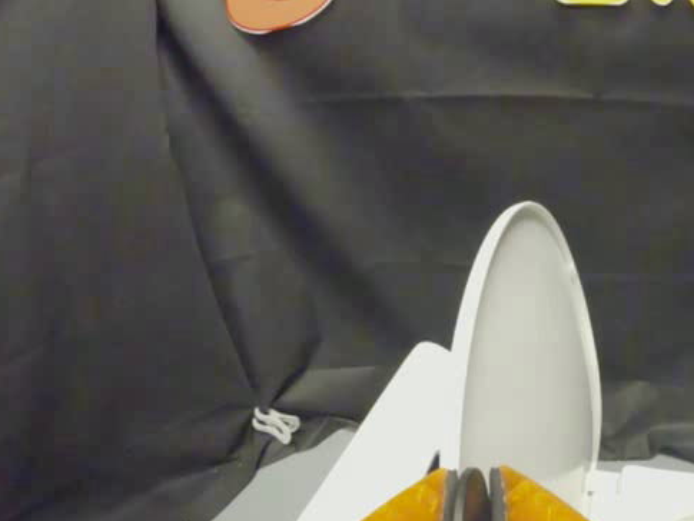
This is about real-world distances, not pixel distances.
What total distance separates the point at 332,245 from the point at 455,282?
1.012 feet

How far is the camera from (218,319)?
48.70 inches

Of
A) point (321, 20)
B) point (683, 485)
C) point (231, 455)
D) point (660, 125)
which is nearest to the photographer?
point (683, 485)

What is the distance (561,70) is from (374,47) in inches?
14.29

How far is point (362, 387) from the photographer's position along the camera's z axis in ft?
4.375

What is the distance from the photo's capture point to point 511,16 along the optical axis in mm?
665

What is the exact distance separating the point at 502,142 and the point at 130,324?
931mm

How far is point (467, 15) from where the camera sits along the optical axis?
2.306 ft

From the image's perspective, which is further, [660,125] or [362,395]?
[362,395]

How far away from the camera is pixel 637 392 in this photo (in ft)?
3.006

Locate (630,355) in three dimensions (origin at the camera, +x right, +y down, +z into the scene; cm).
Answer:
(63.1, 24.7, 88.0)

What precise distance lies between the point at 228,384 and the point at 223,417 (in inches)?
4.46

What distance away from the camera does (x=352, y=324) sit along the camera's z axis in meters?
1.221

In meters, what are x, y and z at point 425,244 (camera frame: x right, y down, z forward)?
(0.171, -0.042, 0.999)

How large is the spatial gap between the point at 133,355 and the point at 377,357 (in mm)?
657

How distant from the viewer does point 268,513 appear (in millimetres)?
1008

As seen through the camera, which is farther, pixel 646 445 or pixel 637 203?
pixel 646 445

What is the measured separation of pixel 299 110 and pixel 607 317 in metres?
0.855

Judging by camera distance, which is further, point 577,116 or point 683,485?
point 577,116

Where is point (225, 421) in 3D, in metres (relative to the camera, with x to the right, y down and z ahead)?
(-0.384, 0.518, 1.248)

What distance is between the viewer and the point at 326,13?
0.823 metres

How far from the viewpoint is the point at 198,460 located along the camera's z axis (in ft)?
3.766

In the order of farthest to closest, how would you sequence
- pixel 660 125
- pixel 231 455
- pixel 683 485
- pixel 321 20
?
pixel 231 455
pixel 321 20
pixel 660 125
pixel 683 485
